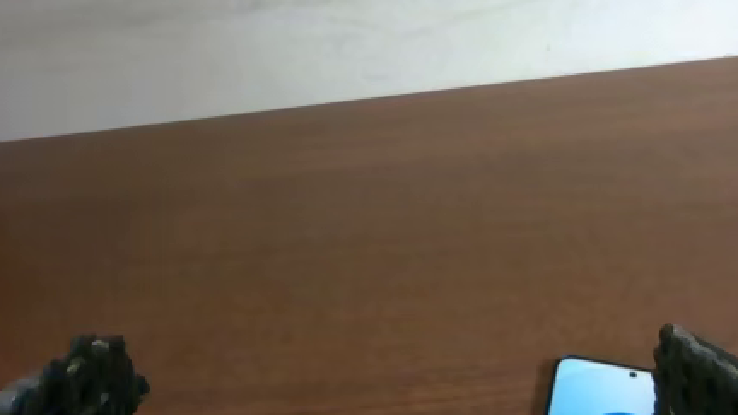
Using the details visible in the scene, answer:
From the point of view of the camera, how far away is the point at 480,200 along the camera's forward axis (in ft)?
1.41

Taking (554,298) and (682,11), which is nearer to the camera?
(554,298)

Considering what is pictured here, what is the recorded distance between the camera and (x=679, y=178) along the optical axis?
0.41m

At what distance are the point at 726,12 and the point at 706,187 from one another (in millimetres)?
267

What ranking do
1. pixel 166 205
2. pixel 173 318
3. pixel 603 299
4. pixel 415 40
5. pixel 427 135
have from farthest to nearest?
pixel 415 40, pixel 427 135, pixel 166 205, pixel 173 318, pixel 603 299

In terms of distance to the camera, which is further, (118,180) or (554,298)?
(118,180)

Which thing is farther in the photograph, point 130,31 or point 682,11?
point 130,31

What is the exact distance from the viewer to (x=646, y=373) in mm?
275

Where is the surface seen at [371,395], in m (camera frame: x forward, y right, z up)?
(0.301, 0.002, -0.099)

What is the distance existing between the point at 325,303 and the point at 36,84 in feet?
1.59

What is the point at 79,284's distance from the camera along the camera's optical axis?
0.42 metres

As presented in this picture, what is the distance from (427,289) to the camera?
360 mm

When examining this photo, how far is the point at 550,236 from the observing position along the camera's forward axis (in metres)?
0.38

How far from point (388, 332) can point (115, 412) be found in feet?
0.82

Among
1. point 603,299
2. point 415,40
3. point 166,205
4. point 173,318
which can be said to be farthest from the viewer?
point 415,40

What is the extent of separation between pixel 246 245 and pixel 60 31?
1.191 feet

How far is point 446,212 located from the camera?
0.42 m

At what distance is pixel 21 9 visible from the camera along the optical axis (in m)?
0.59

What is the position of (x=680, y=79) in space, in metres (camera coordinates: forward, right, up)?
(0.548, 0.323, 0.133)

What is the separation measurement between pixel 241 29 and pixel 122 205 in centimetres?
21.9

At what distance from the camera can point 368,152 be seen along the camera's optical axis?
0.52m

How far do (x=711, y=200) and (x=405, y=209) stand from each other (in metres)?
0.22

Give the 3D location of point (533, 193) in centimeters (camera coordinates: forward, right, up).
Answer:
(42.6, 12.9, 1.1)
